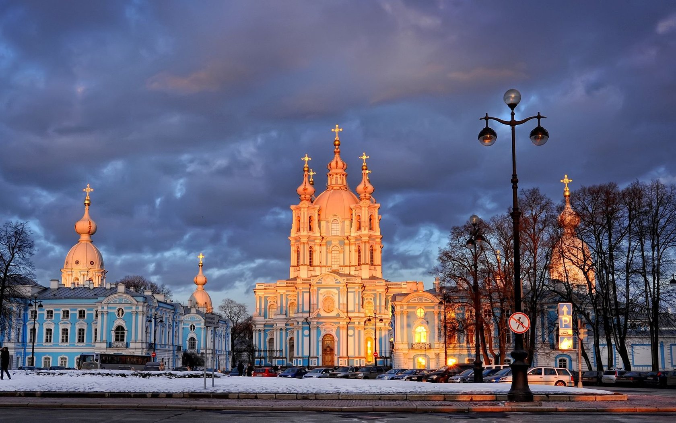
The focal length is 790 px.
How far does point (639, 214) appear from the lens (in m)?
50.8

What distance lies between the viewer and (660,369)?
7188cm

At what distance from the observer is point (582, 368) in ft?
261

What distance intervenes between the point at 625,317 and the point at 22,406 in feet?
136

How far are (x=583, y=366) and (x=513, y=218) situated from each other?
59.2m

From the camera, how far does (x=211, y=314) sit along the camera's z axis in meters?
31.1

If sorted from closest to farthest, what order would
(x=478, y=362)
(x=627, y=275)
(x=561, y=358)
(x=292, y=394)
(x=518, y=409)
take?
(x=518, y=409) → (x=292, y=394) → (x=478, y=362) → (x=627, y=275) → (x=561, y=358)

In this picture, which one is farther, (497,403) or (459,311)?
(459,311)

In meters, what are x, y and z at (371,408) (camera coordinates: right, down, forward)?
(0.91, 5.36, 21.59)

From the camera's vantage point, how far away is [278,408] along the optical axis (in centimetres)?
2172

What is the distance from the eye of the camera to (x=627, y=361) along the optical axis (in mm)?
54219

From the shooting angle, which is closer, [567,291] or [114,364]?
[567,291]

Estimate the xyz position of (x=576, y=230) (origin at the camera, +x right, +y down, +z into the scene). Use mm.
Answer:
(15969, 1251, 52938)

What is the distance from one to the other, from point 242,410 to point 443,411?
5493mm

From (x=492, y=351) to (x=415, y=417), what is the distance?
39.3 metres

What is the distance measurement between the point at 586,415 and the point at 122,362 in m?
52.9

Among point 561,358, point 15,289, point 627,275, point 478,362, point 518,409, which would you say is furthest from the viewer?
point 561,358

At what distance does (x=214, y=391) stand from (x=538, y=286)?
3304 cm

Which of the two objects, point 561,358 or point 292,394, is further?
point 561,358

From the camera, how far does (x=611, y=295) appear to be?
182ft

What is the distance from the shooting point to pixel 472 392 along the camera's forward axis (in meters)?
25.7

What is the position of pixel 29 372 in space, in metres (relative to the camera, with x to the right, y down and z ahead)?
(-15.56, 8.10, 40.00)

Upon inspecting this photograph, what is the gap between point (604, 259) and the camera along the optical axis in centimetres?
5234
